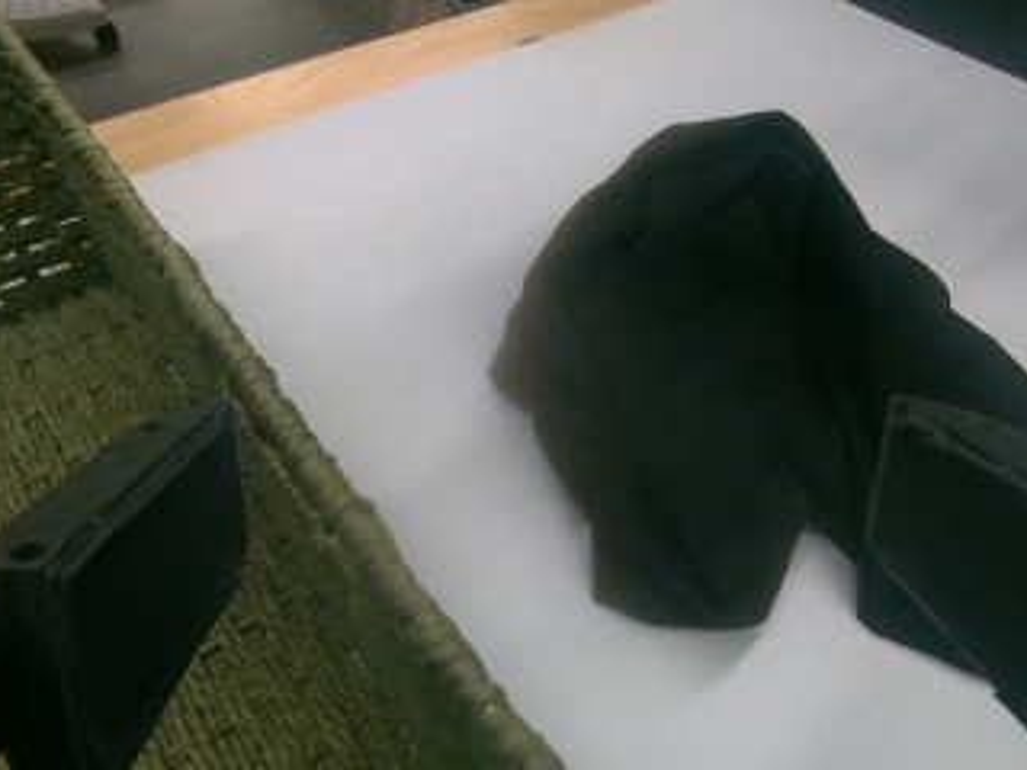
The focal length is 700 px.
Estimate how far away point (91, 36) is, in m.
1.670
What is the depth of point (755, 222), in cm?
21.8
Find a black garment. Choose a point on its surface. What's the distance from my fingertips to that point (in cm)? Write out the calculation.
Where the fingertips would meet: at (544, 431), depth ≈ 11.4 cm
Black garment: at (726, 322), depth ≈ 22.0 cm
Forward = object depth - fingertip depth = 22.0 - 11.4 = 10.6 cm
Right of the fingertips ≈ 6.7 cm
Down from the fingertips ≈ -2.7 cm
Distance = sqrt(forward^2 + right^2 + down^2) = sqrt(10.6^2 + 6.7^2 + (-2.7)^2) = 12.8 cm
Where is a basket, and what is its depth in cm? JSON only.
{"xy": [17, 325], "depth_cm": 29.2}
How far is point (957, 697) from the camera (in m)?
0.229
